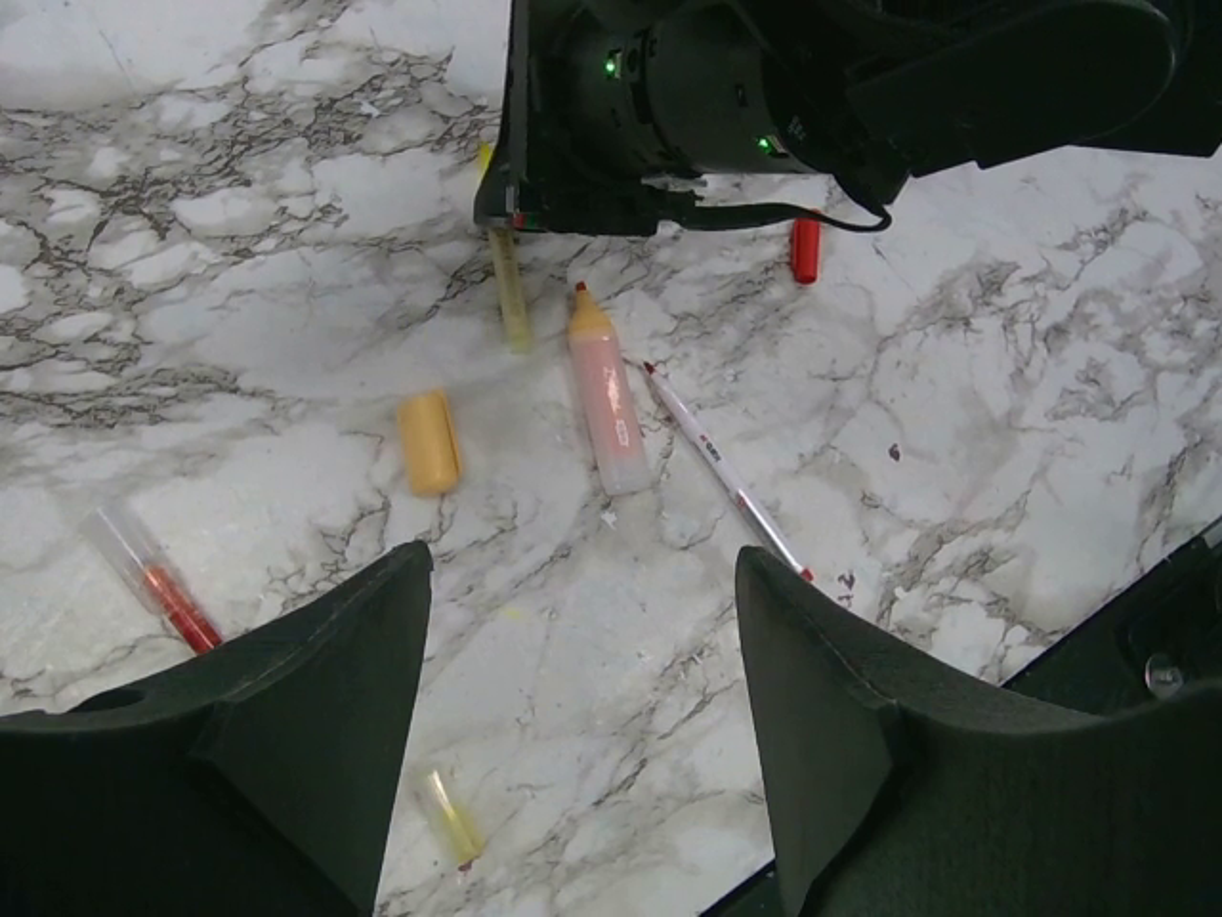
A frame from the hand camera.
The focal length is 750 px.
- How long is the little pale yellow cap at (426, 425) physically, in metres? Round it.
- 0.04 meters
- the little pale yellow cap at (426, 425), width
Answer in metres. Round it.
- 0.02 meters
- From this vantage point, how far off is the little pale yellow cap at (426, 425), in metres? Round it.
- 0.31 meters
